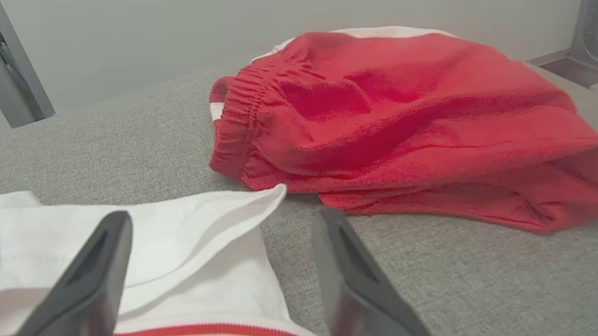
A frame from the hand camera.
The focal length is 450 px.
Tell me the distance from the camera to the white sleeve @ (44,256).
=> approx. 13.2 centimetres
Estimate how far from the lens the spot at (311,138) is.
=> approx. 20.4 centimetres
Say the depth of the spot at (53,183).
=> approx. 26.1 centimetres
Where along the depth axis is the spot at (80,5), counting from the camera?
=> approx. 56.3 centimetres
